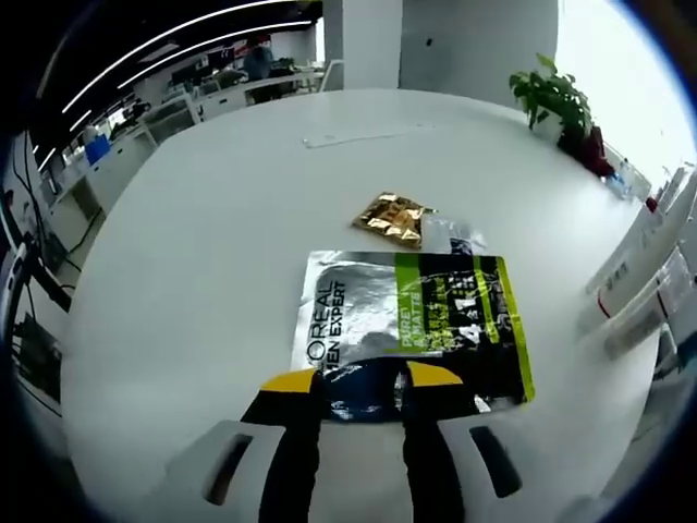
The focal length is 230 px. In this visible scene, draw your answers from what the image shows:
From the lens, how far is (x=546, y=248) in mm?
186

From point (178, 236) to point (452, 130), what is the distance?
1.757 ft

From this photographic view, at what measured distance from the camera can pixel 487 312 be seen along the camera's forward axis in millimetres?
143

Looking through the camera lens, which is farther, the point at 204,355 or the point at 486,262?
the point at 486,262

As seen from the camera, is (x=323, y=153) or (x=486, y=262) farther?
(x=323, y=153)

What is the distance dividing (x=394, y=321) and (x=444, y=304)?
0.038 metres

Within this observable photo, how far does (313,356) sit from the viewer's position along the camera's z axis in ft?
0.423

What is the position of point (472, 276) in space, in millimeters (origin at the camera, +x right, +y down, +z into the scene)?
(92, 11, 163)

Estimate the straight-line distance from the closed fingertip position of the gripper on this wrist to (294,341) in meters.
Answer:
0.036

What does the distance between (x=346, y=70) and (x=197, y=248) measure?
2.686 metres

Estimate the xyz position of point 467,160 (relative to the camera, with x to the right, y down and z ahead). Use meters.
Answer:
(0.181, -0.160, 0.307)

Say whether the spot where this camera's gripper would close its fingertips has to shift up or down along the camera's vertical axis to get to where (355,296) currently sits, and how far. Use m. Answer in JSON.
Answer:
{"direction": "up", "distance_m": 0.027}

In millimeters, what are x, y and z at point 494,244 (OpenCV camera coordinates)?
(134, -16, 188)

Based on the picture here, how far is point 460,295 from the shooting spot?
0.500 feet

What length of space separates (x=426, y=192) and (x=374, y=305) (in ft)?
0.504

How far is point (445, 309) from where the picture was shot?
0.146 meters

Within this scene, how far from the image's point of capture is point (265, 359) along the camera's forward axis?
12.7 cm

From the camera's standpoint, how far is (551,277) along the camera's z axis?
16.2 cm

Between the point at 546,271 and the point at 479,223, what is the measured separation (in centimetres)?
8.7

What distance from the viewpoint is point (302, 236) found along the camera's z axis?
0.195 m

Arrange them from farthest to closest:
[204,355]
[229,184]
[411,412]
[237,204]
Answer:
[229,184], [237,204], [204,355], [411,412]

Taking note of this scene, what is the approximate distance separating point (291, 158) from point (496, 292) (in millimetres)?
303

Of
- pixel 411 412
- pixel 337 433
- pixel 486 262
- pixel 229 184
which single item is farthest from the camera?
pixel 229 184

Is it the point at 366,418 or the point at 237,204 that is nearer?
the point at 366,418

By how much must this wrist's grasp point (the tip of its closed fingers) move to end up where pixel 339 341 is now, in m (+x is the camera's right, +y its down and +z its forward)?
(-0.006, -0.002, 0.011)

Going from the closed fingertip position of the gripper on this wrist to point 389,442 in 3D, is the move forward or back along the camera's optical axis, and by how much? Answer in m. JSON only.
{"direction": "back", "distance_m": 0.029}

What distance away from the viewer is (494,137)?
0.425m
